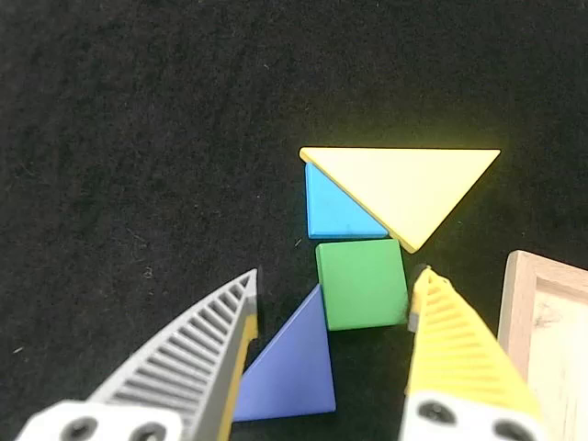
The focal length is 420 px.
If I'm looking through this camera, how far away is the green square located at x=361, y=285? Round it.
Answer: About 17 centimetres from the camera.
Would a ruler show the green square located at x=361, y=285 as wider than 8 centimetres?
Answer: no
